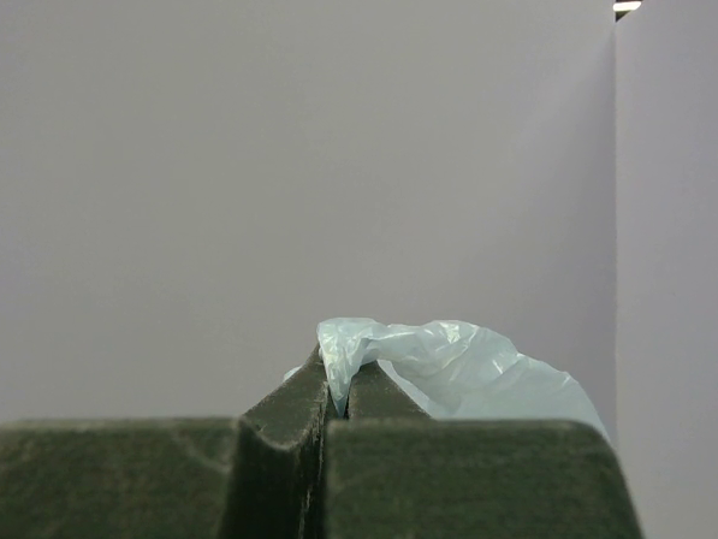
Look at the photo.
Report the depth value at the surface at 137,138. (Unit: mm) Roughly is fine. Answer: 623
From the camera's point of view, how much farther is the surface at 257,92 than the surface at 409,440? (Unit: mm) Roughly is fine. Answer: 601
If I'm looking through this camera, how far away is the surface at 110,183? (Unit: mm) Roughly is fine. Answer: 626
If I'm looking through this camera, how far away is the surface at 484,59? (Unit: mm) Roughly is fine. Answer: 657
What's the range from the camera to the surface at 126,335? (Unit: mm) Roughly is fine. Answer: 653
